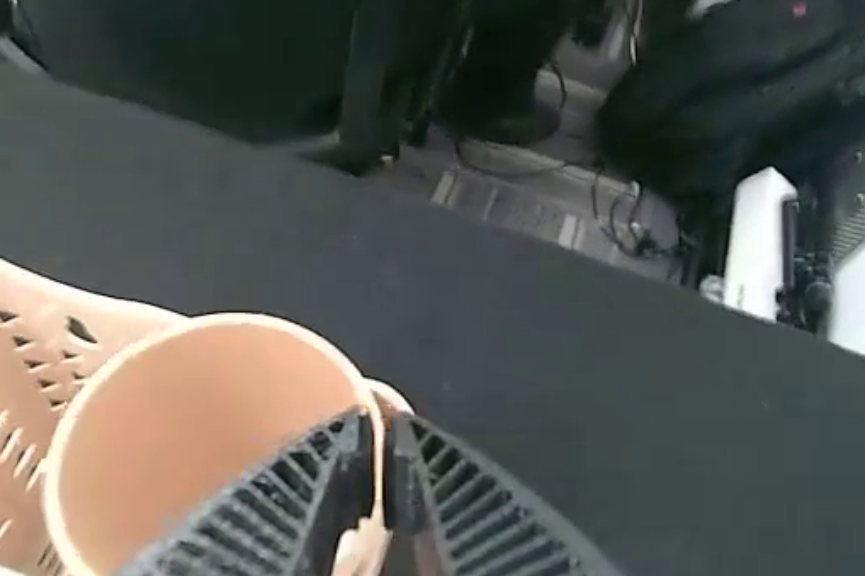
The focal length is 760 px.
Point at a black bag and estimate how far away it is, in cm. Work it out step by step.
Position in the image: (789, 63)
Opposite edges: (722, 1), (847, 147)
Size in the image = √((847 - 722)² + (147 - 1)²) = 192 px
True size ≈ 29.1 cm
Depth = focal length · true size / size in the image = 760 · 29.1 / 192 = 115.2 cm
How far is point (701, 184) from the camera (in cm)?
118.1
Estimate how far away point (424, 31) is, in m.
0.72
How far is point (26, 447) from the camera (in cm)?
26.4
